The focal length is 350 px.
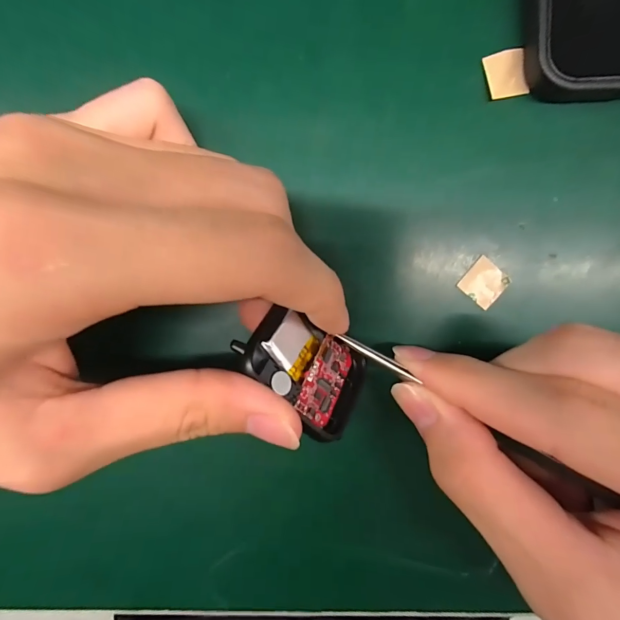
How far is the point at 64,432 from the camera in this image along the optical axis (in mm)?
83

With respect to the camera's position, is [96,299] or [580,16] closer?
[96,299]

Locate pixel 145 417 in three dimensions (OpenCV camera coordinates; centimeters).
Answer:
(-4.2, 2.7, 9.0)

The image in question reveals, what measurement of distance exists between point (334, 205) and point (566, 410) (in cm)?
22.2

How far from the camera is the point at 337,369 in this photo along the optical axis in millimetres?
125

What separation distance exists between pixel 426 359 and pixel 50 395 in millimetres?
105

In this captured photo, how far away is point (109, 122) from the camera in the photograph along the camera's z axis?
0.337 feet

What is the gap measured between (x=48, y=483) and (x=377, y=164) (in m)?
0.263

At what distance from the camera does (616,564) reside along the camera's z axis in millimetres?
88

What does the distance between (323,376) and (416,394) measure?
31 millimetres

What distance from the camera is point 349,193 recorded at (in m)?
0.272

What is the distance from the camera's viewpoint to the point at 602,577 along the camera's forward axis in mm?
88

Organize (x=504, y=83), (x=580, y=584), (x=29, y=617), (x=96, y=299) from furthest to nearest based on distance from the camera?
(x=29, y=617) > (x=504, y=83) > (x=580, y=584) > (x=96, y=299)

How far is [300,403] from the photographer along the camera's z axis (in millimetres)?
112

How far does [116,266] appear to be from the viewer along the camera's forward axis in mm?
66

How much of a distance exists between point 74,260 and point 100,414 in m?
0.043

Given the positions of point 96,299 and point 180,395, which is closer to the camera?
point 96,299

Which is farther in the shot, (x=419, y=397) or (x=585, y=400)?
(x=419, y=397)

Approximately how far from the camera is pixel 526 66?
4.89 inches

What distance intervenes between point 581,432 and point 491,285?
6.3 cm

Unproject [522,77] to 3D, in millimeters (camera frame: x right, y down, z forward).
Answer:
(76, -83, 126)

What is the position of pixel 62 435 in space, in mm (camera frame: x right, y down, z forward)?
(-58, 29, 83)

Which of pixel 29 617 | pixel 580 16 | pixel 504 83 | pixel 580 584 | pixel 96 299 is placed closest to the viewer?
pixel 96 299
